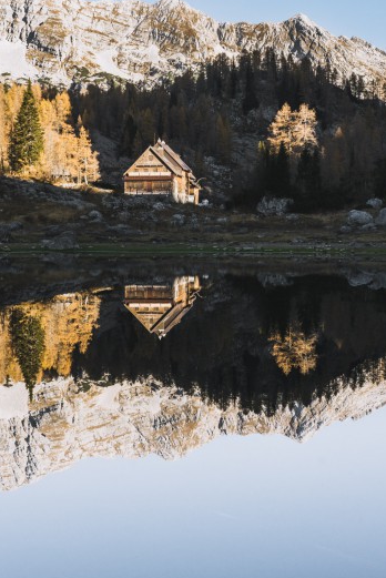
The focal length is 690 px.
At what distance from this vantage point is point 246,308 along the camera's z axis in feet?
117

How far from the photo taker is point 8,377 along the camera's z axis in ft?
67.4

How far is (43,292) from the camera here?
140 ft

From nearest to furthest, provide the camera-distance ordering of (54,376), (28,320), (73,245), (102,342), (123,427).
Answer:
(123,427) < (54,376) < (102,342) < (28,320) < (73,245)

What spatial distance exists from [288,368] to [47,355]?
320 inches

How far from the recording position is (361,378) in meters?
20.3

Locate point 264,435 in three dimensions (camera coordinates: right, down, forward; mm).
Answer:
(1592, 3246, 15685)

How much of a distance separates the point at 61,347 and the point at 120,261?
4587cm

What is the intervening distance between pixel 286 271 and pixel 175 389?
4031 cm

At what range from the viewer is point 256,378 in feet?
67.5

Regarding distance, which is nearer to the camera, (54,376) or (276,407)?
(276,407)

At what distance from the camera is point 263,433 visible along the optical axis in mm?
15784

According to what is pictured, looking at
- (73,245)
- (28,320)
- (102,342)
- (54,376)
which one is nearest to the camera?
(54,376)

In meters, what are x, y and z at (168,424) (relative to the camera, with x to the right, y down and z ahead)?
(-0.55, 3.00, 15.70)

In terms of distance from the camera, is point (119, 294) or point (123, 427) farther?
point (119, 294)

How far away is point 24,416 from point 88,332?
455 inches

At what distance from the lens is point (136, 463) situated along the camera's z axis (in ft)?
46.5

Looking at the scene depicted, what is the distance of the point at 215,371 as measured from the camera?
21.5 m

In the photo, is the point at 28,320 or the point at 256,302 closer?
the point at 28,320

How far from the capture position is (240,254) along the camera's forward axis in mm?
75694

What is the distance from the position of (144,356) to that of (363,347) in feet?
25.5

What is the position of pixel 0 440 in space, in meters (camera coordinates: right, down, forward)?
(-4.20, 3.31, 15.48)

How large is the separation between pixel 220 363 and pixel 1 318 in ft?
43.2
